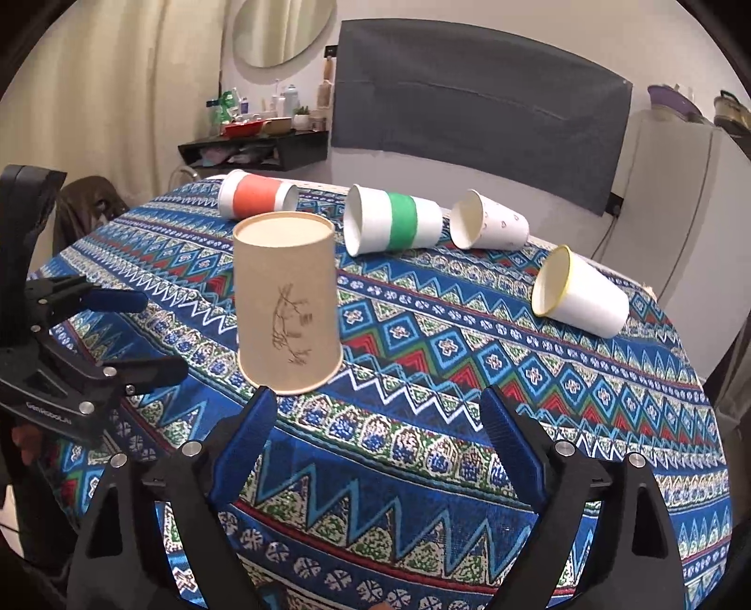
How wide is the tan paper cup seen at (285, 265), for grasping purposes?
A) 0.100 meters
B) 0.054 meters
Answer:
B
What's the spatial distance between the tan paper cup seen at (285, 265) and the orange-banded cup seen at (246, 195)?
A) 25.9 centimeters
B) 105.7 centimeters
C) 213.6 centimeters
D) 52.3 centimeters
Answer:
A
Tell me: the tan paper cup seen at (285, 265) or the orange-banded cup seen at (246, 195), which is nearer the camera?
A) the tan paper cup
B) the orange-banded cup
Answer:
A
